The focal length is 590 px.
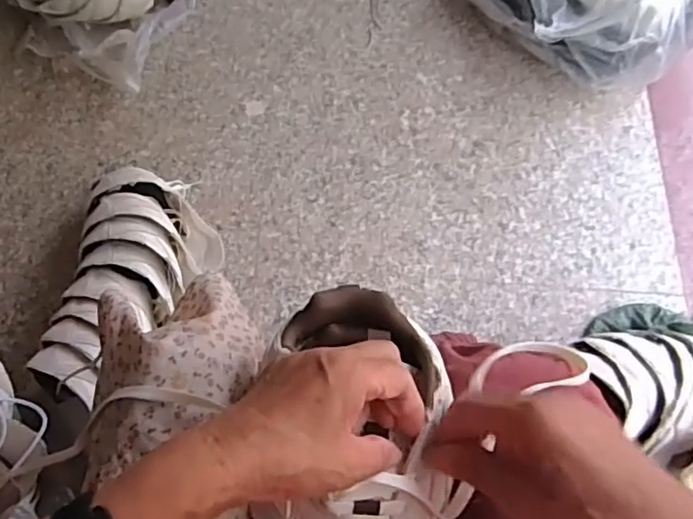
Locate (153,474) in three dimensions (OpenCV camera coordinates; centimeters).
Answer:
(-9.2, 10.1, 26.6)

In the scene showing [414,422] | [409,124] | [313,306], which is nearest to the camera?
[414,422]

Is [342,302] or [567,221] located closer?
[342,302]

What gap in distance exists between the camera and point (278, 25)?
103.4 centimetres

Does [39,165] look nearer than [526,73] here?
Yes

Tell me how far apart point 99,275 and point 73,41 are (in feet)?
1.55

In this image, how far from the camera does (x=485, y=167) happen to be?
97.2 centimetres

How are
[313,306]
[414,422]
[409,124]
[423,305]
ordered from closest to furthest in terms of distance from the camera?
[414,422]
[313,306]
[423,305]
[409,124]

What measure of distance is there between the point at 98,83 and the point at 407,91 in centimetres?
52.5

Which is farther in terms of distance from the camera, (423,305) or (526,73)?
(526,73)

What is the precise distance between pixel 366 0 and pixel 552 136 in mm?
396

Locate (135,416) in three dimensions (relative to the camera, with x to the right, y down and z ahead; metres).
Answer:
(-0.141, 0.104, 0.373)

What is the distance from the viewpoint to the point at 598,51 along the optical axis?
959mm

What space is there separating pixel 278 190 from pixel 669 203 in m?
0.58

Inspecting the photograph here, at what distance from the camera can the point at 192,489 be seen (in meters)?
0.27

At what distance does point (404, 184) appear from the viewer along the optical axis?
0.94 metres

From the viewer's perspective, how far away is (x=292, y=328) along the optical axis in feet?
1.32

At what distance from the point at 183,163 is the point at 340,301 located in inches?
23.52

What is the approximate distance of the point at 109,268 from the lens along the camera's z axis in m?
0.73

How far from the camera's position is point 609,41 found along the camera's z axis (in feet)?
3.04

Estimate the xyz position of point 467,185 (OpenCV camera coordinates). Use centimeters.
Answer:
(17.5, -11.5, 95.7)

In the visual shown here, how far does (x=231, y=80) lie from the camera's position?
0.98 metres

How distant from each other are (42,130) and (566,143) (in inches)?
33.19
